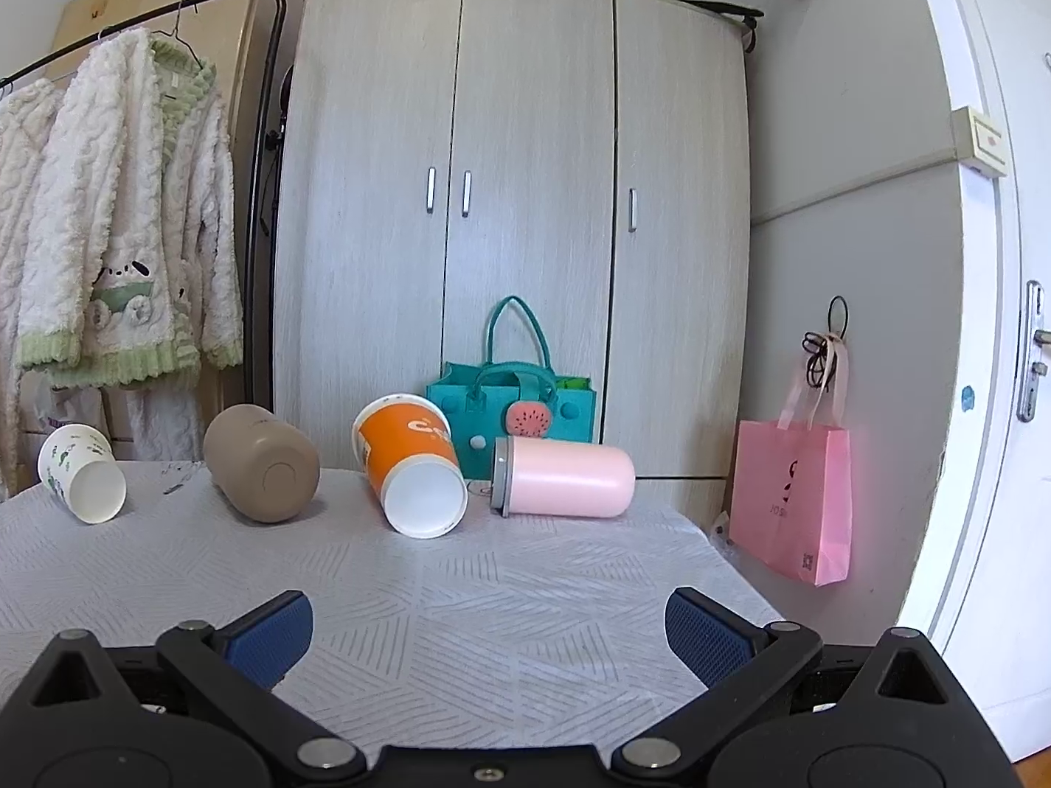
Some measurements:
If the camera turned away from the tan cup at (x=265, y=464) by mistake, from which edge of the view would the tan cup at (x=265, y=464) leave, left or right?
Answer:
left
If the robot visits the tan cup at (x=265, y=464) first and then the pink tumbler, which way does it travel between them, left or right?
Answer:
right
